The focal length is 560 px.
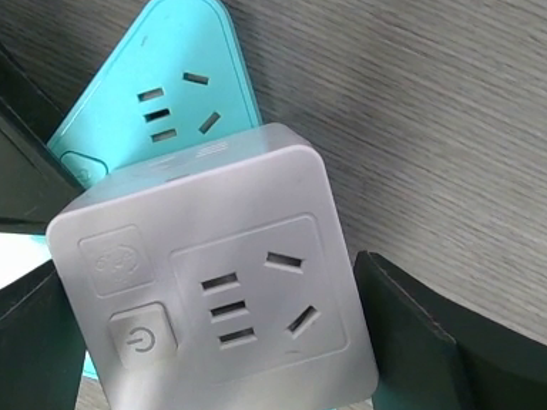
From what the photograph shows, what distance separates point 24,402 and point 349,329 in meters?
0.065

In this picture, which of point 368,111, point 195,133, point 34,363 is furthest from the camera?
point 368,111

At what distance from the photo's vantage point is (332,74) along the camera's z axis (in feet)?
0.623

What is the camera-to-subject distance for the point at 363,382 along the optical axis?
123 millimetres

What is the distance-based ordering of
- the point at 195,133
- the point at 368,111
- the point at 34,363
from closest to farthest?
the point at 34,363
the point at 195,133
the point at 368,111

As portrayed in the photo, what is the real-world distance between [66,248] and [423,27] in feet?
0.436

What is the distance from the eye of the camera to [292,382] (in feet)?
0.398

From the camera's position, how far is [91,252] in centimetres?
11.1

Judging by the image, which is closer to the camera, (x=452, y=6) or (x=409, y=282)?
(x=409, y=282)

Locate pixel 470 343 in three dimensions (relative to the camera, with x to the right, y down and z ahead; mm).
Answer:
(30, 21, 86)

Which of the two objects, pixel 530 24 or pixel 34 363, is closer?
pixel 34 363

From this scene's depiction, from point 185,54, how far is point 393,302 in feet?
0.304

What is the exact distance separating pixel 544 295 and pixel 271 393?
0.122 metres

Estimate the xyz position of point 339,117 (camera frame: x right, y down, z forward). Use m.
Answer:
(0.022, -0.030, 0.193)

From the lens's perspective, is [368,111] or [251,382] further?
[368,111]

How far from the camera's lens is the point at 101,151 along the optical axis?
0.168 metres

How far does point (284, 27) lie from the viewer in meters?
0.188

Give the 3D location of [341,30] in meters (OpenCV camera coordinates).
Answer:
(0.022, -0.058, 0.186)

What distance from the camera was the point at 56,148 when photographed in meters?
0.167

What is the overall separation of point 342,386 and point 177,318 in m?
0.039

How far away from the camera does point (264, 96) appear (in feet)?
0.640

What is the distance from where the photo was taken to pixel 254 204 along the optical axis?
0.110 meters

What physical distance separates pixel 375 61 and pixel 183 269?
0.358 feet
